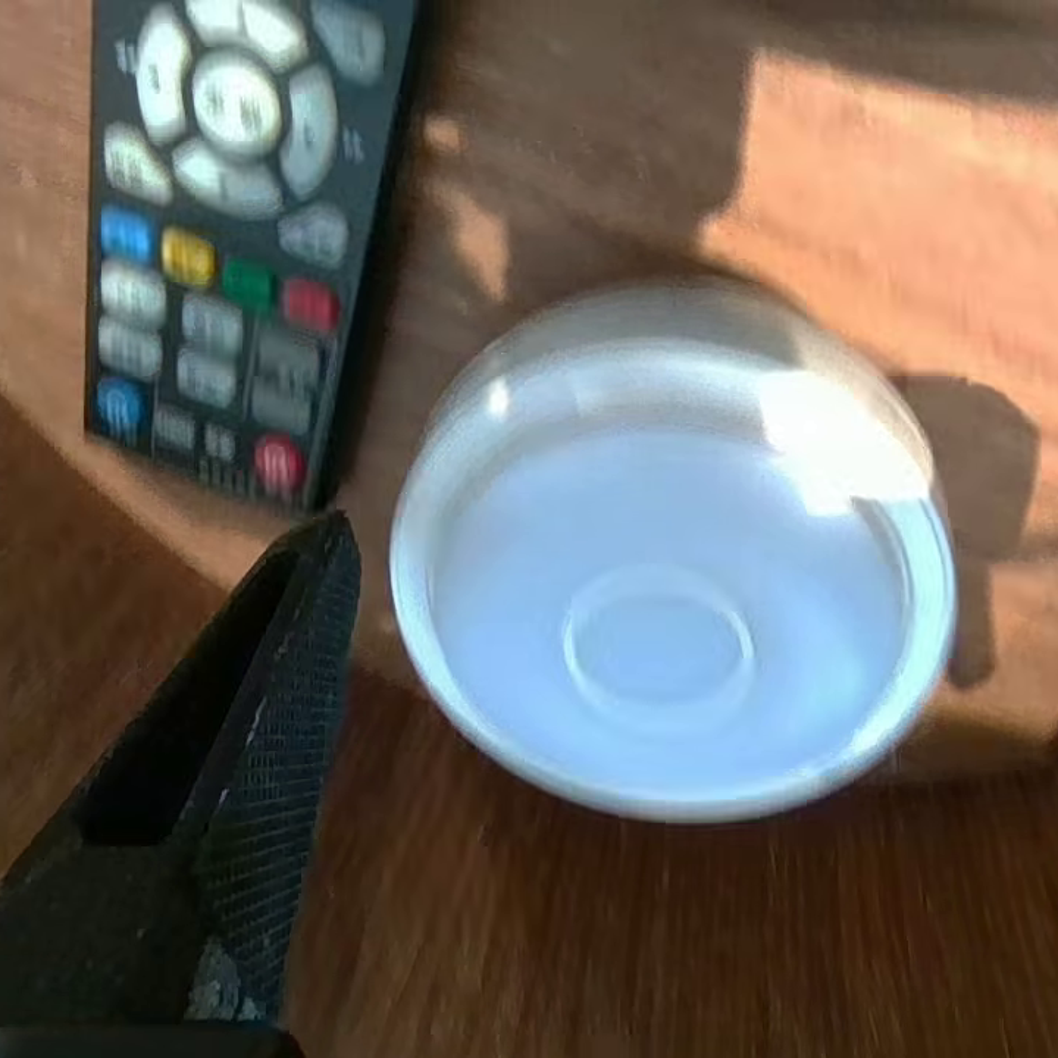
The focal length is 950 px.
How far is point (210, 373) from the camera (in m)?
0.174
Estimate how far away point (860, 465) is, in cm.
12.3
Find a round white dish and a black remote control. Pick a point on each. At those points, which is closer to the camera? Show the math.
Round white dish: at (667, 551), depth: about 12.6 cm
Black remote control: at (227, 237), depth: about 16.1 cm
Depths: 12.6 < 16.1
Closer to the camera: round white dish
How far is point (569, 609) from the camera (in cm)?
13.2
